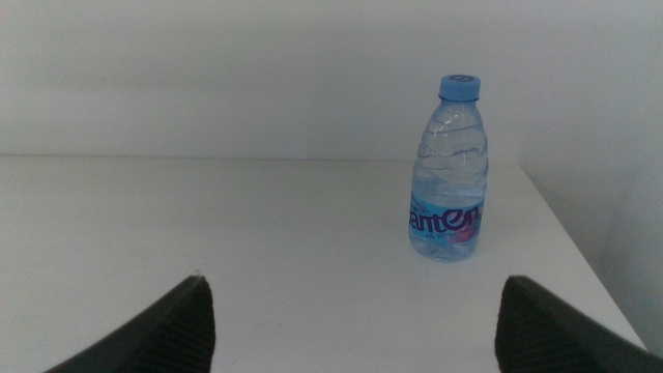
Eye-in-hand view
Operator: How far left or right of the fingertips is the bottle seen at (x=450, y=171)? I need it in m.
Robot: That's 0.095 m right.
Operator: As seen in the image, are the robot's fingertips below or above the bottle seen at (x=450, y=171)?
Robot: In the image, the robot's fingertips are below the bottle seen at (x=450, y=171).
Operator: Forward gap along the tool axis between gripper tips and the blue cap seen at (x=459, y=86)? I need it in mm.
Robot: Approx. 282 mm.
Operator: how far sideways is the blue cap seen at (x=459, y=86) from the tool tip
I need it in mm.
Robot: 95 mm right, roughly.
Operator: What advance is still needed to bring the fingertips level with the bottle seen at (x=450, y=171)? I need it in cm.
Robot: Looks like 28.4 cm.
